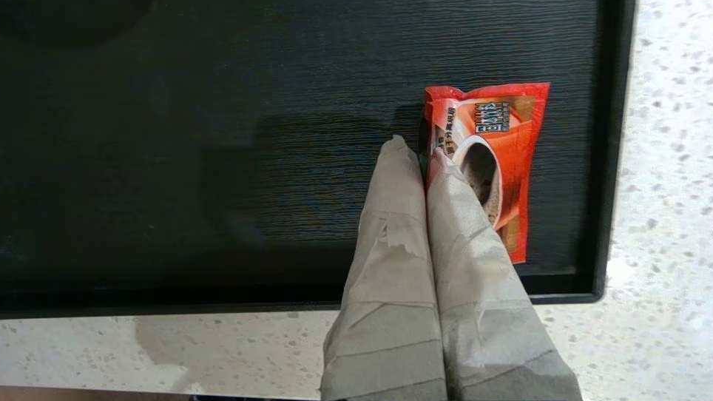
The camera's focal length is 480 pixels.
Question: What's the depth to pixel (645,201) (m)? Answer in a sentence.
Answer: It's roughly 0.170 metres from the lens.

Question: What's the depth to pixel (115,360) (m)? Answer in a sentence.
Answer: It's roughly 0.233 metres from the lens.

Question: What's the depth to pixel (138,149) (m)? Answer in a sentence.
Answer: It's roughly 0.187 metres from the lens.

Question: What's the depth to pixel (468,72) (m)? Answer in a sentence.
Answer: It's roughly 0.159 metres from the lens.

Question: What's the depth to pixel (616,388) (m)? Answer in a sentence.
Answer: It's roughly 0.201 metres from the lens.

